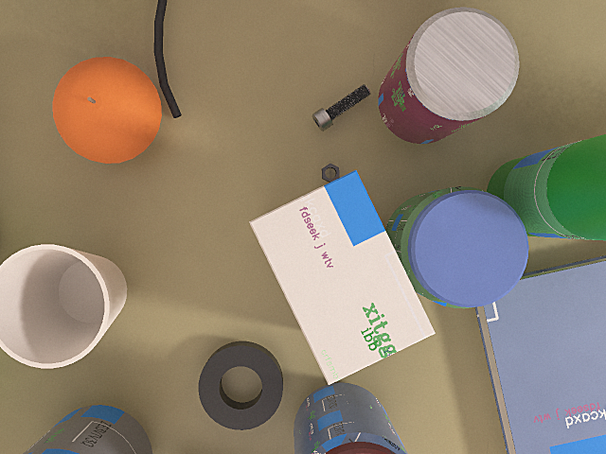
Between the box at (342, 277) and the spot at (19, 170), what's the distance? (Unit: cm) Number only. 29.1
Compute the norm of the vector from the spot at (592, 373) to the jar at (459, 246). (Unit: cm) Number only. 16.9
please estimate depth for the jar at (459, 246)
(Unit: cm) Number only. 39.8
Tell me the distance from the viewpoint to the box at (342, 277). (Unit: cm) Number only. 33.7
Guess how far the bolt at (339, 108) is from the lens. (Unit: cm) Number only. 48.5
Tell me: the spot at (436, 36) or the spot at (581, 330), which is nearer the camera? spot at (436, 36)
